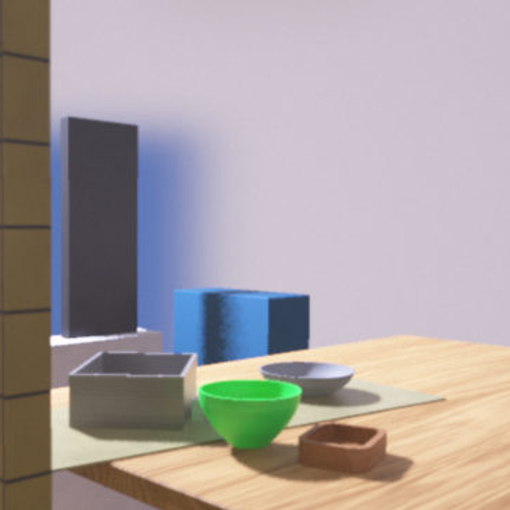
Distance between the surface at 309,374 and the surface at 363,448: 40.7 cm
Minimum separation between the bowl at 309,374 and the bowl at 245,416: 16.4 cm
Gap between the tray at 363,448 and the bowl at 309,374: 18.8 cm
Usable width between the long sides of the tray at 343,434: 6.0 cm
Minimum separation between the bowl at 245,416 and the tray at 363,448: 1.9 cm
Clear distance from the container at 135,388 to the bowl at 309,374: 9.4 cm
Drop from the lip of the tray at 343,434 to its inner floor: 1.8 cm
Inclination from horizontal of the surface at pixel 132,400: 90°
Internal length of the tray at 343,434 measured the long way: 7.7 cm
